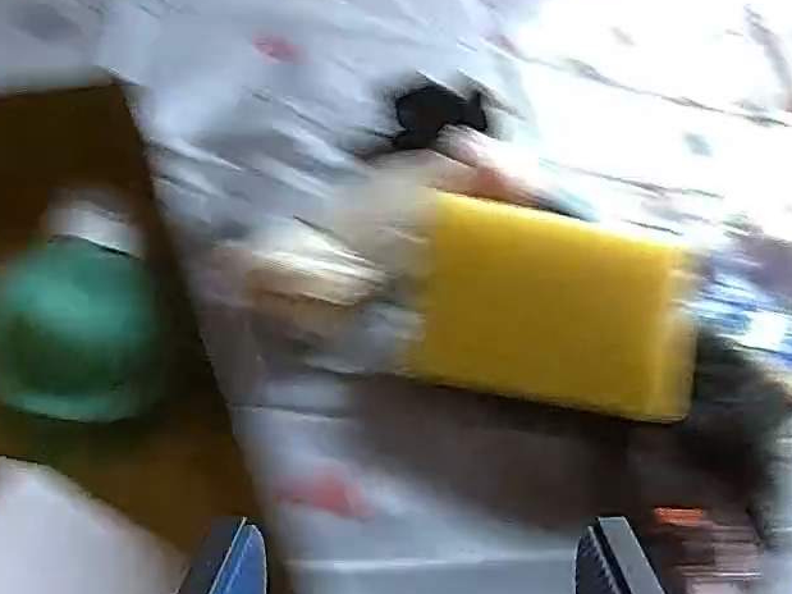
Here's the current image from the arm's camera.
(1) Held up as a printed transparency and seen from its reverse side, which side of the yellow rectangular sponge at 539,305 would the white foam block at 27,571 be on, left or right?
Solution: right
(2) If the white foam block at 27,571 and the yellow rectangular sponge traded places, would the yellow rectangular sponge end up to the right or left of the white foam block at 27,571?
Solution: left
